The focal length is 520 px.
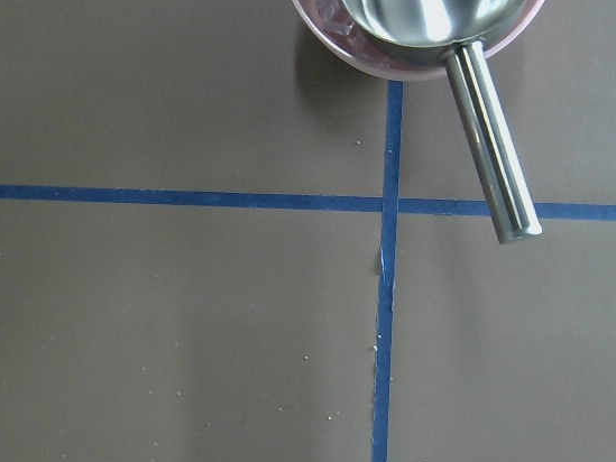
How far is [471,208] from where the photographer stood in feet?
1.110

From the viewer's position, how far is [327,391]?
34.7 cm

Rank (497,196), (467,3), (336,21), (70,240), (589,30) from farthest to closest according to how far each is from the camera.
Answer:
1. (70,240)
2. (589,30)
3. (336,21)
4. (467,3)
5. (497,196)

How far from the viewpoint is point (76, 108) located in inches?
14.50

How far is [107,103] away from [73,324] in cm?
15.6

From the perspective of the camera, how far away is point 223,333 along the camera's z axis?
35.5 cm

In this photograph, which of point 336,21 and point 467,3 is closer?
point 467,3

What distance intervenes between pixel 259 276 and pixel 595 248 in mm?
220

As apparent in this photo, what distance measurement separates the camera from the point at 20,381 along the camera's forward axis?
370 millimetres

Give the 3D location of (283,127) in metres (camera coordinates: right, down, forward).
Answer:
(-0.017, -0.070, 0.352)

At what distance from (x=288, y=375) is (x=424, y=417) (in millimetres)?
94

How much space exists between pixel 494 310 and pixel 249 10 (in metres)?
0.260

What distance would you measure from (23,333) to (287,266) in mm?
194

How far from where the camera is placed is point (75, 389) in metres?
0.366

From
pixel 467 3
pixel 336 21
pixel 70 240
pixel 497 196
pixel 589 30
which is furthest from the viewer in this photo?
pixel 70 240

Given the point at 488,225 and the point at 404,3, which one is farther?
the point at 488,225

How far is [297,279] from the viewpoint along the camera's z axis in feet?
1.148

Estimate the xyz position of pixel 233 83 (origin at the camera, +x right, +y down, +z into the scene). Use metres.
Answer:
(-0.051, -0.101, 0.356)

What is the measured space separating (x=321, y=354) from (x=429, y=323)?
0.244 ft

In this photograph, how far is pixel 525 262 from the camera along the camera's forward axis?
334mm

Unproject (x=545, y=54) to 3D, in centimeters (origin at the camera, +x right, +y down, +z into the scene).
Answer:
(15.5, -11.5, 33.4)

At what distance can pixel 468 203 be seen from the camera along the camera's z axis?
33.8 centimetres

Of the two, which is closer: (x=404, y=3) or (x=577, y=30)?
(x=404, y=3)
